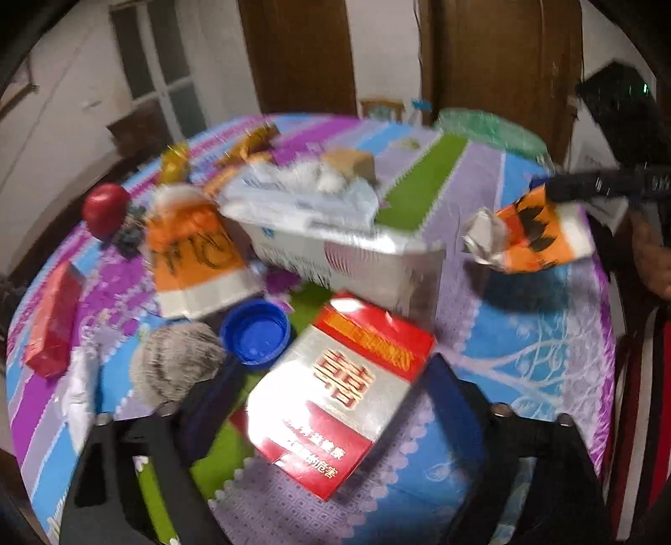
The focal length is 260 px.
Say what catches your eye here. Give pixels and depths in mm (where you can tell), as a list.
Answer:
- blue cap [255,331]: 138 mm
- long red box [53,323]
- orange wrapper [195,260]: 130 mm
- grey fuzzy ball [176,363]: 93 mm
- white carton [336,247]: 113 mm
- red apple [105,210]

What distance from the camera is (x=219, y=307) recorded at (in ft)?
0.429

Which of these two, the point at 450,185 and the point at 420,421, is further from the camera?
the point at 450,185

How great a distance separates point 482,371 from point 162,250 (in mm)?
192

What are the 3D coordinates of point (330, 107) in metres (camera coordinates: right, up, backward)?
(-0.027, 1.261, -1.523)

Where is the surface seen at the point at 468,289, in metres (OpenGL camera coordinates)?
(0.082, -0.003, -0.142)

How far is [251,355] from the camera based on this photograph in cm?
12.9

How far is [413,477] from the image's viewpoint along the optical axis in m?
0.083

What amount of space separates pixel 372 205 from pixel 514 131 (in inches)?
21.25

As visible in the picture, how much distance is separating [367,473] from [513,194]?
27.2 cm

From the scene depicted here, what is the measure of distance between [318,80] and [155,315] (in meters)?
1.897

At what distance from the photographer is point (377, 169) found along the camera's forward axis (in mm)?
245

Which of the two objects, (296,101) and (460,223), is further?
(296,101)

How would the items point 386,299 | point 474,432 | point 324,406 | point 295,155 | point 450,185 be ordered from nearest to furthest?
1. point 474,432
2. point 324,406
3. point 386,299
4. point 450,185
5. point 295,155

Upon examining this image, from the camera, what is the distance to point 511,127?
401 millimetres

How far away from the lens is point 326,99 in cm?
148.4

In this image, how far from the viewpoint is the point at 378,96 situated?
117.0cm

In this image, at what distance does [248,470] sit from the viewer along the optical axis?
90 millimetres
